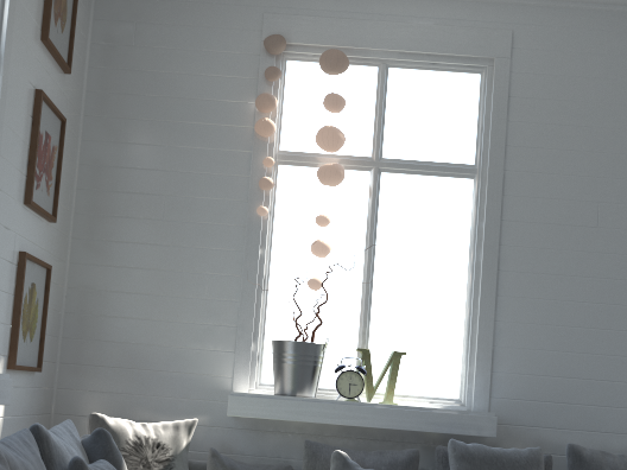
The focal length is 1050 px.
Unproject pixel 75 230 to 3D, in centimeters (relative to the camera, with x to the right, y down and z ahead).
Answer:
(-140, -2, 617)

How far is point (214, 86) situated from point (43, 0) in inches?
51.6

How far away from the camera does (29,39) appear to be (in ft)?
16.6

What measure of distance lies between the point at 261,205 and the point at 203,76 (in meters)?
0.86

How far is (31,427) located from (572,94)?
3.85 meters

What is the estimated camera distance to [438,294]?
245 inches

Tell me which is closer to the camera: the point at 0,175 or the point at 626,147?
the point at 0,175

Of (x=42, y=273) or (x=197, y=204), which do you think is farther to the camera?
(x=197, y=204)

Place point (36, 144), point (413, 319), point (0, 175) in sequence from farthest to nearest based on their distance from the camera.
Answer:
point (413, 319), point (36, 144), point (0, 175)

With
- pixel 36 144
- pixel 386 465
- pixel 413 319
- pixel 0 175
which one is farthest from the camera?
pixel 413 319

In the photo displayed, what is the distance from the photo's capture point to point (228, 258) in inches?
243

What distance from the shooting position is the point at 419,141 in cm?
636

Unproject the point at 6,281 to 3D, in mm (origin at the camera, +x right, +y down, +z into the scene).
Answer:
(-1452, 221, 4923)

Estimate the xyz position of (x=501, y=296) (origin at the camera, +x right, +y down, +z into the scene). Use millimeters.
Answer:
(1093, 358, 6164)

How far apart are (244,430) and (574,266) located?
214 cm

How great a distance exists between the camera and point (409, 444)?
19.7 feet

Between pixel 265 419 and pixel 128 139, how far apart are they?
1842 mm

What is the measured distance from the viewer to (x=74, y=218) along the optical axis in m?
6.19

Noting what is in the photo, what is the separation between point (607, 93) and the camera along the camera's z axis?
6.35m

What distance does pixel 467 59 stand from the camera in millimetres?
6388

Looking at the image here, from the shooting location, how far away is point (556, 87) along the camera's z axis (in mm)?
6354

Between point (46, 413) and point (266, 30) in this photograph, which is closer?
point (46, 413)

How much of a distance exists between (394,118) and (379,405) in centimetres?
175
